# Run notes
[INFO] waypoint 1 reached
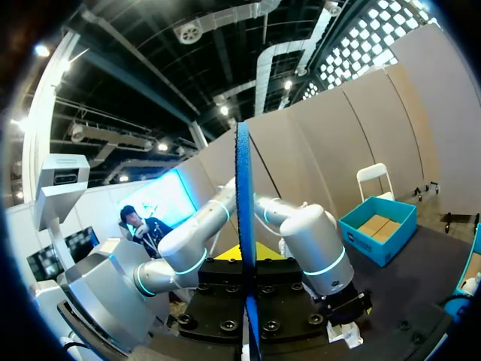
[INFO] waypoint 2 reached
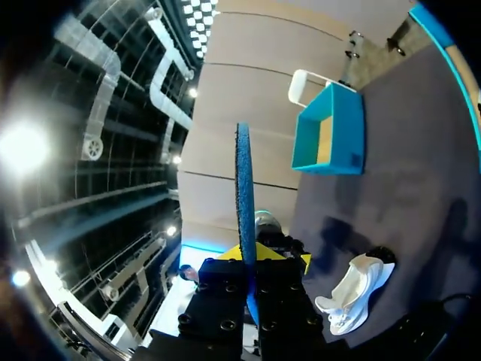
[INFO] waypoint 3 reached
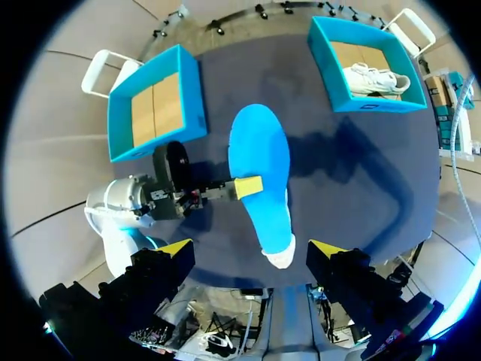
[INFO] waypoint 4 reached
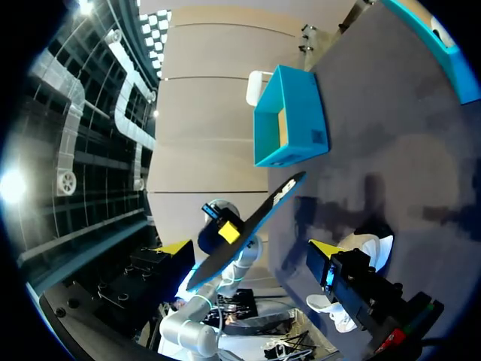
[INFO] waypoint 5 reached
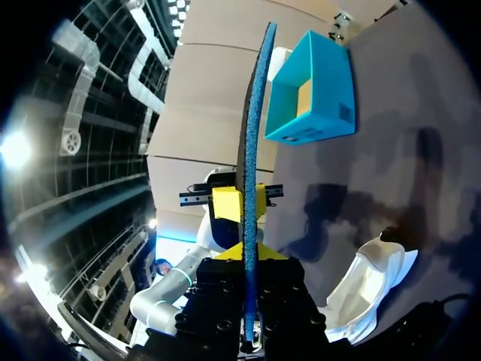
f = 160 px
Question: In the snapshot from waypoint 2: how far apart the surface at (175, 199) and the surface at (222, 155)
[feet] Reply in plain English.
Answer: Straight line: 16.5 feet.

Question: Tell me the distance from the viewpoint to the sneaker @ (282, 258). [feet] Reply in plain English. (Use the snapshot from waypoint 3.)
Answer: I'd say 1.5 feet.

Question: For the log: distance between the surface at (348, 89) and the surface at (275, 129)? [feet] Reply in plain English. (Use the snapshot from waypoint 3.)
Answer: They're about 0.8 feet apart.

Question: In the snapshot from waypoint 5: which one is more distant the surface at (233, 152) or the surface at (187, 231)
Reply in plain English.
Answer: That would be the surface at (187, 231).

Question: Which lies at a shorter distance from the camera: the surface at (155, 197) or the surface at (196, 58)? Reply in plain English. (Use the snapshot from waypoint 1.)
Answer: the surface at (155, 197)

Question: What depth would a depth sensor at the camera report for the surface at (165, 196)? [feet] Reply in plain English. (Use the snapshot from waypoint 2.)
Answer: 17.9 feet, roughly.

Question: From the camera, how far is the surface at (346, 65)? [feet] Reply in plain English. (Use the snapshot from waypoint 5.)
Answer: Around 1.0 feet.

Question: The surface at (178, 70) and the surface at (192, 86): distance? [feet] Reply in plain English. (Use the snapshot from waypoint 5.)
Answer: Around 1.0 feet.

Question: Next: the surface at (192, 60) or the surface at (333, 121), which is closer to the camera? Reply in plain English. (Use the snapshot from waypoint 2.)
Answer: Looks like the surface at (333, 121).

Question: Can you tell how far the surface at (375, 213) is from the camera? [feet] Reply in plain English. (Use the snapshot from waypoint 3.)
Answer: It's 1.5 feet away.

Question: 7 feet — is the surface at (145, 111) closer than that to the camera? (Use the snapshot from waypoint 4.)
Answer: No

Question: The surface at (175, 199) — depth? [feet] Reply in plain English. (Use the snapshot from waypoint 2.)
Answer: The depth is 19.3 feet.

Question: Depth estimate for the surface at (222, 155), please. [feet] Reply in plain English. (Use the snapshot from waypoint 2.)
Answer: Its depth is about 5.8 feet.

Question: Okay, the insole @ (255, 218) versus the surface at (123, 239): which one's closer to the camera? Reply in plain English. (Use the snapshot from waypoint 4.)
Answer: The insole @ (255, 218) sits closer.

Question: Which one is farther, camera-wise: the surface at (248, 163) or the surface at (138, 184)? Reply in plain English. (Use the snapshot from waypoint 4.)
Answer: The surface at (138, 184) is more distant.

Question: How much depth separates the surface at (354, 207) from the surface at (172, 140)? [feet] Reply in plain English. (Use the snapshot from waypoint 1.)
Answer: 11.8 feet behind.

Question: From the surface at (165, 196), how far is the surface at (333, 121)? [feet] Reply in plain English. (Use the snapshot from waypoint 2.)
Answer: About 20.4 feet.

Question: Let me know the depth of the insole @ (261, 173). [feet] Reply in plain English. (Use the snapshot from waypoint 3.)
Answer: 0.7 feet or so.

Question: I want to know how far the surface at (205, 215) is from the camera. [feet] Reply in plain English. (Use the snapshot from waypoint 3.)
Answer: It's roughly 1.8 feet from the lens.

